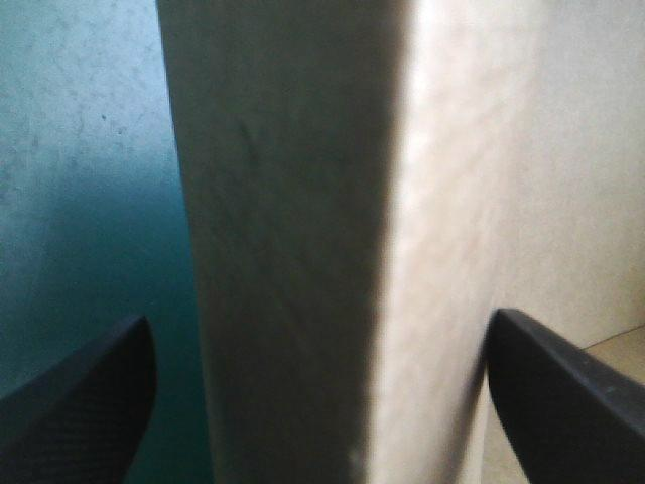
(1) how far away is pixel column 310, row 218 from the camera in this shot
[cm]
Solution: 6.5
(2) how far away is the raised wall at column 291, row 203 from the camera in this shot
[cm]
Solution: 6.8
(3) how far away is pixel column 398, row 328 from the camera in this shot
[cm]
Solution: 6.4
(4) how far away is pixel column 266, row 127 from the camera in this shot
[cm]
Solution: 6.8
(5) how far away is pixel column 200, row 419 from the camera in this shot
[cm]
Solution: 26.6
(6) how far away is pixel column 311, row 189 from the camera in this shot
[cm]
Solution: 6.4
